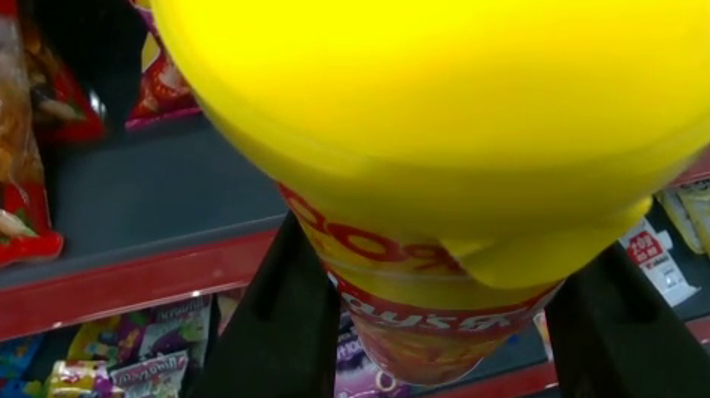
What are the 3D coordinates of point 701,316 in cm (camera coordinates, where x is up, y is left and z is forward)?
(-17.8, -52.4, 68.9)

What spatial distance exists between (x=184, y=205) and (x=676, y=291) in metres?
0.712

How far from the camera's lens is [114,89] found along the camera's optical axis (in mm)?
525

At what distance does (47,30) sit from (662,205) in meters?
0.926

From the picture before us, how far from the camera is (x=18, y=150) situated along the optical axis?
1.342ft

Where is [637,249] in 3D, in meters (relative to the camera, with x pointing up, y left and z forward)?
(-0.080, -0.446, 0.729)

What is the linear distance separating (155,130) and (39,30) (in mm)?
153

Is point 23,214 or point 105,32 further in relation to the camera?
point 105,32

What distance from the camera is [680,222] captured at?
0.787m

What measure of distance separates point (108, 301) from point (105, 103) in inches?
9.16

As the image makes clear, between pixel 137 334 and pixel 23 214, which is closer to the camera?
pixel 23 214

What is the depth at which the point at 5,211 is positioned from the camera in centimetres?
38.1

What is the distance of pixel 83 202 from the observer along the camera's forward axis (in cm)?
42.5

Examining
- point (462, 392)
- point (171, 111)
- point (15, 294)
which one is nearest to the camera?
point (15, 294)

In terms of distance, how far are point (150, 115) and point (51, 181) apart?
102 millimetres

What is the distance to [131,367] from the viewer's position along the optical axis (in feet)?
2.424

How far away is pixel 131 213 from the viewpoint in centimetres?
40.6

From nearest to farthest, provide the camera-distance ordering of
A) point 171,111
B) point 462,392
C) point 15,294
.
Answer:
point 15,294 < point 171,111 < point 462,392

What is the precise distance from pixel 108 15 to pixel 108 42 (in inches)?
1.18

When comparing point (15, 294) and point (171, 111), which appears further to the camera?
point (171, 111)

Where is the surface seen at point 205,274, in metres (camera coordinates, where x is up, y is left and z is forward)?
(-0.056, 0.109, 0.371)

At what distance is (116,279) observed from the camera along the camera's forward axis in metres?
0.372

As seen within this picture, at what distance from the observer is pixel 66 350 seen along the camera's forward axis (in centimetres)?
80.5
